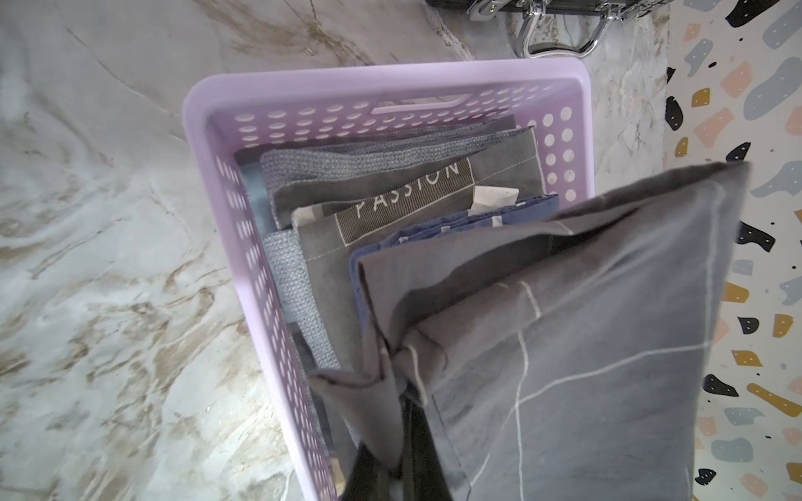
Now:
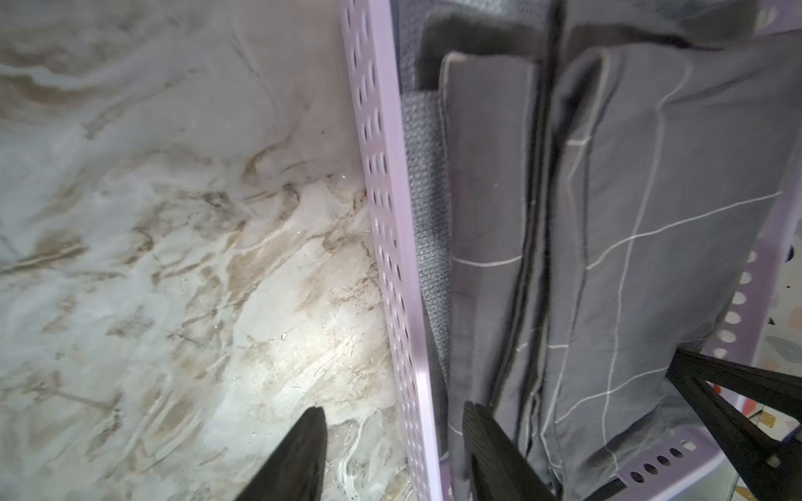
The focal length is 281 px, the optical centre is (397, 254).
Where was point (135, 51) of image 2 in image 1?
[72, 213]
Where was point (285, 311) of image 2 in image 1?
[207, 388]
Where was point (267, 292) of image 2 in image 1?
[190, 375]
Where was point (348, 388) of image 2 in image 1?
[272, 446]
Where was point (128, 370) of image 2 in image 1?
[66, 458]
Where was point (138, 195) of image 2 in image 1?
[75, 315]
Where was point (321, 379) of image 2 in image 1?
[246, 441]
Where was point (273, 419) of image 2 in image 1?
[203, 483]
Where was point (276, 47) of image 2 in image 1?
[187, 193]
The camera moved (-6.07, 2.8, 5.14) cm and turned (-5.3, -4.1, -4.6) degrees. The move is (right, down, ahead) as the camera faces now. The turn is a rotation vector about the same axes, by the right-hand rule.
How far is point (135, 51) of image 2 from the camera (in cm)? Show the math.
In image 1: (72, 213)
Lens distortion: small, but non-square pixels can throw off triangulation
Depth by eye ≈ 11.8 cm
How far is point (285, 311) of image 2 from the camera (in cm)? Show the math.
In image 1: (207, 388)
Lens distortion: small, but non-square pixels can throw off triangulation
Depth by eye ≈ 16.5 cm
